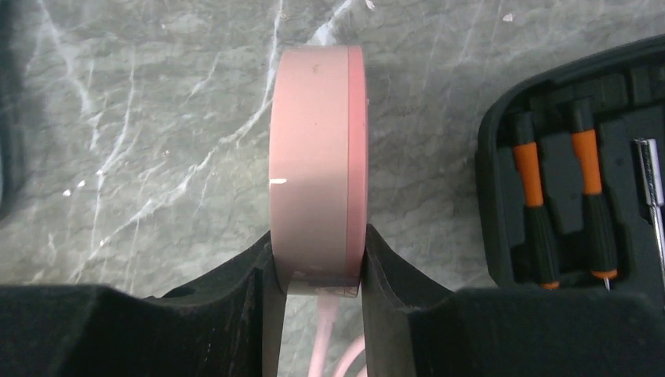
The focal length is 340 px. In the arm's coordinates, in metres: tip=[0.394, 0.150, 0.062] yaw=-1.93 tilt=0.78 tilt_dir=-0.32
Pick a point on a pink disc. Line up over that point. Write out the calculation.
Pink disc: at (317, 172)
Where the gripper would land: (325, 229)
Gap right in the image ≈ 0.002 m
Gap up in the image ≈ 0.026 m
Image right, in the arm's axes = (cos(yaw), sin(yaw)) = (cos(-1.93), sin(-1.93)) = (-0.352, -0.936)
Image up, in the arm's axes = (-sin(yaw), cos(yaw)) = (0.936, -0.352)
Move = gap right × image right + gap up × image up = 0.002 × (-0.352, -0.936) + 0.026 × (0.936, -0.352) = (0.024, -0.011) m
New position = tip + move = (0.394, 0.150) + (0.024, -0.011) = (0.418, 0.139) m
Length of the move = √(0.024² + (-0.011)²) = 0.026 m
Lined up to begin with (within 0.02 m)? 0.026 ≥ 0.02, so no
